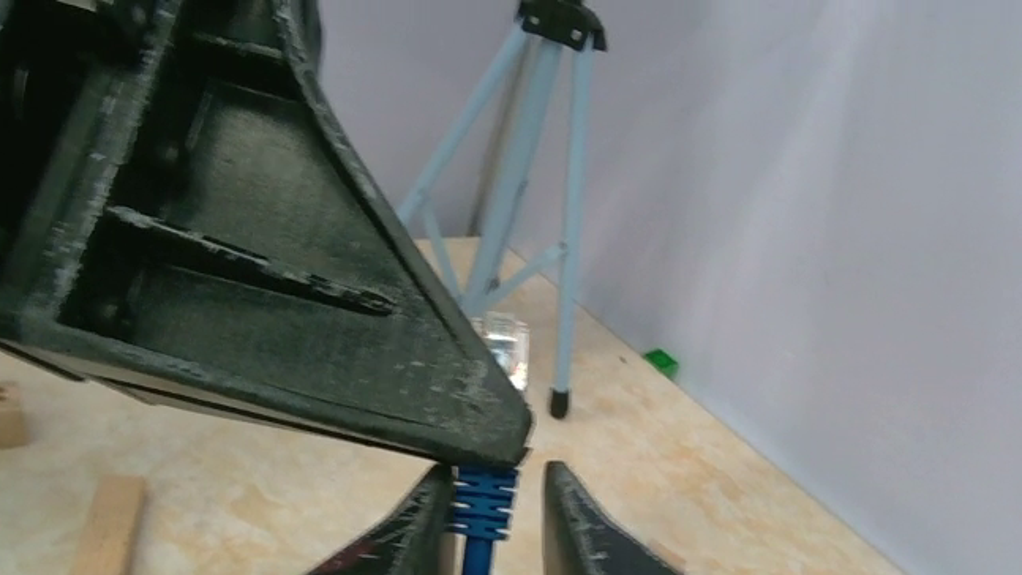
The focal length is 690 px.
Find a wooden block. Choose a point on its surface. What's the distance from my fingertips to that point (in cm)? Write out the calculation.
Where the fingertips would meet: pixel (501, 478), depth ≈ 14.9 cm
Wooden block: pixel (103, 559), depth ≈ 36.2 cm
Ahead = object depth − fingertip depth = 36.2 − 14.9 = 21.3 cm
Right of the fingertips ≈ -21.9 cm
Down from the fingertips ≈ 7.4 cm
Distance = √(ahead² + right² + down²) = √(21.3² + (-21.9)² + 7.4²) = 31.4 cm
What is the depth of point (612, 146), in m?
0.796
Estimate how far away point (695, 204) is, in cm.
73.0
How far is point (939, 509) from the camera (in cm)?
60.0
